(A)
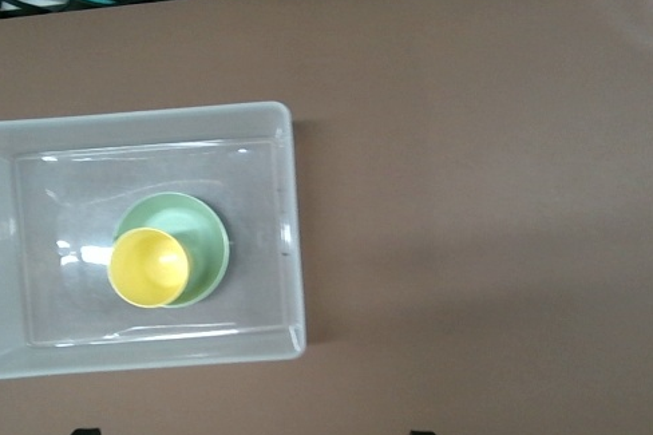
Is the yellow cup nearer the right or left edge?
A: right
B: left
B
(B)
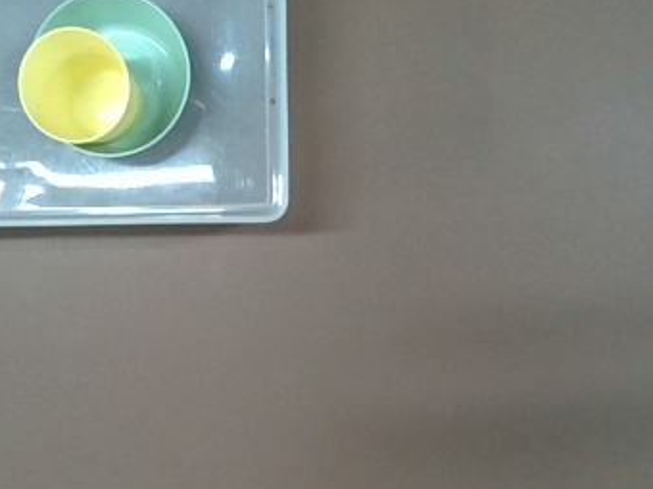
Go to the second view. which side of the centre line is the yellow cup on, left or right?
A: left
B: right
A
